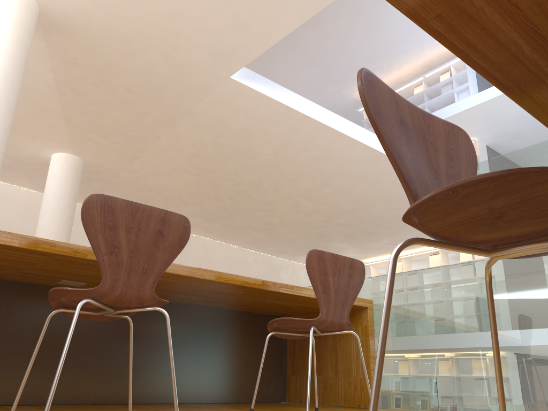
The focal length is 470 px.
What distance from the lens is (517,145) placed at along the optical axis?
9.69 meters

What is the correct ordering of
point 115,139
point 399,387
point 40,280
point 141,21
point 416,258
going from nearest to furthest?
1. point 40,280
2. point 399,387
3. point 141,21
4. point 115,139
5. point 416,258

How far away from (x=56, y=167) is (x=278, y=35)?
3752 mm

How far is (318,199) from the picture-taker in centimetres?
775

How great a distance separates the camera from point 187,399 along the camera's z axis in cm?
272

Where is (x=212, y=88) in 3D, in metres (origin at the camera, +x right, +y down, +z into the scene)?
(-0.67, -1.29, 5.20)

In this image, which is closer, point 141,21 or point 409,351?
point 409,351

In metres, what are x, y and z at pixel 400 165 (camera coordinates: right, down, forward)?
(0.22, -0.07, 0.82)

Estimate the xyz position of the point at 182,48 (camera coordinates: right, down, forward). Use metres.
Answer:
(-0.89, -1.52, 4.60)

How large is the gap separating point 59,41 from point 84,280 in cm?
314

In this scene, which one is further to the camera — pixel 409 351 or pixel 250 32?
pixel 250 32

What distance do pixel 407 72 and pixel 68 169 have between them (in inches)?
324

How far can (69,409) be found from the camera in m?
2.01

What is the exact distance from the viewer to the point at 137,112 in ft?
18.4

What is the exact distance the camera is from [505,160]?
779 cm

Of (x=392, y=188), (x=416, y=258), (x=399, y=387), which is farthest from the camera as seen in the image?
(x=416, y=258)

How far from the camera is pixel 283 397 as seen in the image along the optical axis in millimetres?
3150

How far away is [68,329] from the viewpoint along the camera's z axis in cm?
240

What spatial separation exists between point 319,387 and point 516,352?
47.0 inches

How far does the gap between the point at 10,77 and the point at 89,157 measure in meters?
3.02

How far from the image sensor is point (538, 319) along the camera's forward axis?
7.42ft

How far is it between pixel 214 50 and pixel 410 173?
4.16m

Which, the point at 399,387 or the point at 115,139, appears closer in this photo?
the point at 399,387
